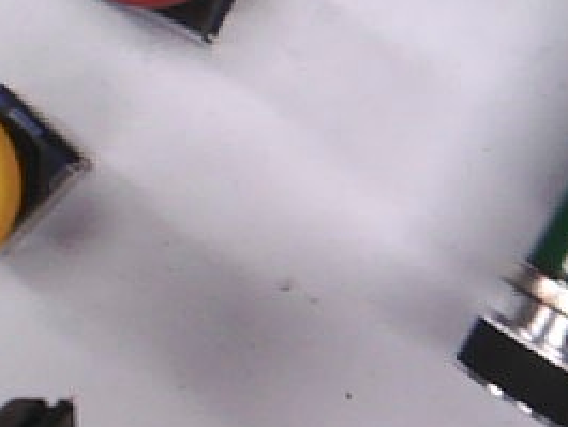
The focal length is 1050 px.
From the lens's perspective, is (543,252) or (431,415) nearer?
(543,252)

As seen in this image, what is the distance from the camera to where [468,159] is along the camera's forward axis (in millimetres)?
276

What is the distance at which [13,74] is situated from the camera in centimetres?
27.3

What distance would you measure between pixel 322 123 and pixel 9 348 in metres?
0.10

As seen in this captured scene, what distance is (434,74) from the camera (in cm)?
27.5

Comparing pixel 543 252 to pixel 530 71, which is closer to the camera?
pixel 543 252

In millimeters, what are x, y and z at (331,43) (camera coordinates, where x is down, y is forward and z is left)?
(-44, 274, -12)

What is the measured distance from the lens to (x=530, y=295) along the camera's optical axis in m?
0.21

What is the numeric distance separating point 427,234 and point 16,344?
11.1 cm

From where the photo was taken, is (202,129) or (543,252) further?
(202,129)

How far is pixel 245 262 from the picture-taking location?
0.28 metres

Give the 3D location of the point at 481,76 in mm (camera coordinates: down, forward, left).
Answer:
(-36, 275, -52)

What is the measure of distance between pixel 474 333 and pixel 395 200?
0.219 feet

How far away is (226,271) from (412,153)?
0.190 ft

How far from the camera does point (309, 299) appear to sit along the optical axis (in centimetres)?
27.7

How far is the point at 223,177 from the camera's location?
0.28 meters

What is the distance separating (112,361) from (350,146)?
0.275 feet

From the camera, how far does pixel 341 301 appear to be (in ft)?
0.91

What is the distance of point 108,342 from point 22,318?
23 millimetres

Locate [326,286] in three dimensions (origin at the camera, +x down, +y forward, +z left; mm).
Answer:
(19, 277, -11)

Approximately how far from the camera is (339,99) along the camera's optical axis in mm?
275
